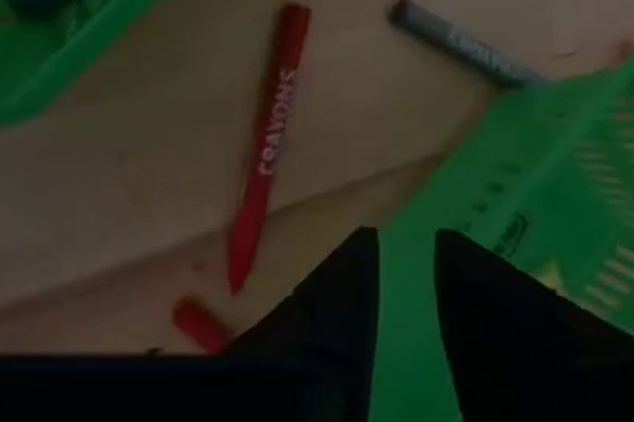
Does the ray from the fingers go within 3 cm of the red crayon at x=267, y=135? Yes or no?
No

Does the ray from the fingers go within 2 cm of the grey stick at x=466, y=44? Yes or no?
No

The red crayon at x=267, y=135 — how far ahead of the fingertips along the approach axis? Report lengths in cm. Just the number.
5.5

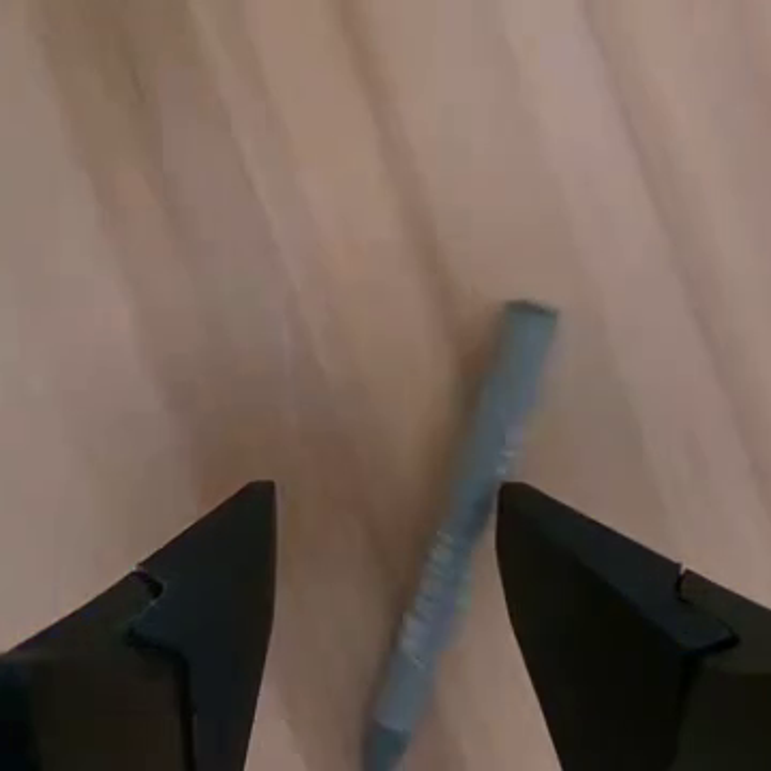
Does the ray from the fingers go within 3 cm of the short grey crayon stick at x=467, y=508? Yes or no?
Yes

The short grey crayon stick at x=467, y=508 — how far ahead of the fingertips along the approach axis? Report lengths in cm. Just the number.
0.7

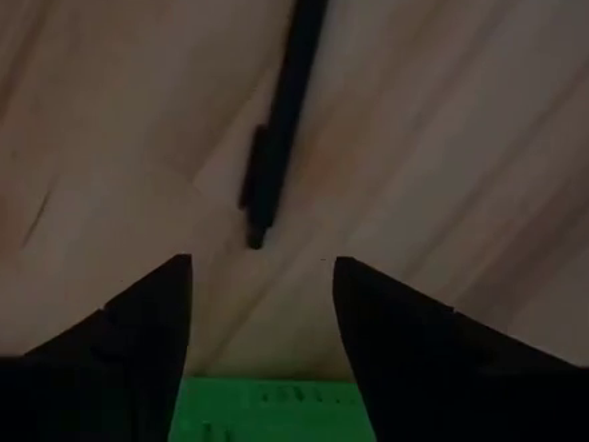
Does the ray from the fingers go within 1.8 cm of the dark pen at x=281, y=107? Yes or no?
No

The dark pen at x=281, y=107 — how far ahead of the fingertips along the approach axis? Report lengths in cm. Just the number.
4.7

